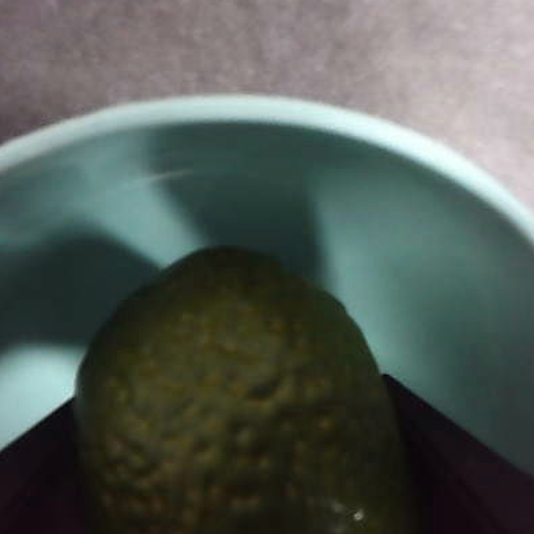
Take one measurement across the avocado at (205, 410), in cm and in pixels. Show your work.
True size ~ 5.0 cm
Edges: (75, 410), (393, 410)
Size in pixels = 393 - 75 = 318 px
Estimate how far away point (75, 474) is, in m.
0.10
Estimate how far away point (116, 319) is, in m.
0.10
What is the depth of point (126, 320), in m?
0.10
